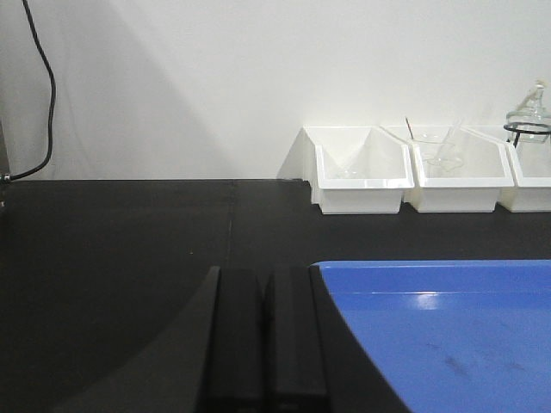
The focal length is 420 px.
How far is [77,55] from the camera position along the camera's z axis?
778 millimetres

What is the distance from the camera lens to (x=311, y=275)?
0.107 m

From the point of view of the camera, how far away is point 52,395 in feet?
1.109

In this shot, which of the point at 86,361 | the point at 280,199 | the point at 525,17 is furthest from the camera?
the point at 525,17

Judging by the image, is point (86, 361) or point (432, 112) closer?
point (86, 361)

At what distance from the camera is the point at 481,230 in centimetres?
64.3

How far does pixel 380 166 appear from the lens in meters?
0.775

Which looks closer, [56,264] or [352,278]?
[352,278]

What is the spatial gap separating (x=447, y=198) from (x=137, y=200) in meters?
0.531

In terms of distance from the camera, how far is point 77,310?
0.444 meters

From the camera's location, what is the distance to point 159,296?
1.547 feet

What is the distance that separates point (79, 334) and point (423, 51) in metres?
0.759

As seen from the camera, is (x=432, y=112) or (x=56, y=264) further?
(x=432, y=112)

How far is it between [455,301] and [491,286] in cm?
5.1

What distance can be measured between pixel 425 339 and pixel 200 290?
36.4 centimetres

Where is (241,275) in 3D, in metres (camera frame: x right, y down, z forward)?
(-0.006, 0.023, 0.110)

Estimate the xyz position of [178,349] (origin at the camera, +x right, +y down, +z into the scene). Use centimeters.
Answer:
(-1.6, 2.9, 7.7)

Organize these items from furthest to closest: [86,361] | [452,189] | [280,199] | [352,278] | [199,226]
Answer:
[280,199] → [452,189] → [199,226] → [352,278] → [86,361]

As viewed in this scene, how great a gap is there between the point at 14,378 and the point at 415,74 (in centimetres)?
80.1

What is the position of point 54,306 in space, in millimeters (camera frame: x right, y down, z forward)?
(-222, 125, 450)

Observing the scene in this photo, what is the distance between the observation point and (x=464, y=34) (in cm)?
82.7

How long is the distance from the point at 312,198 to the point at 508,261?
0.330 m

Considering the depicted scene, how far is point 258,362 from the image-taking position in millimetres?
81
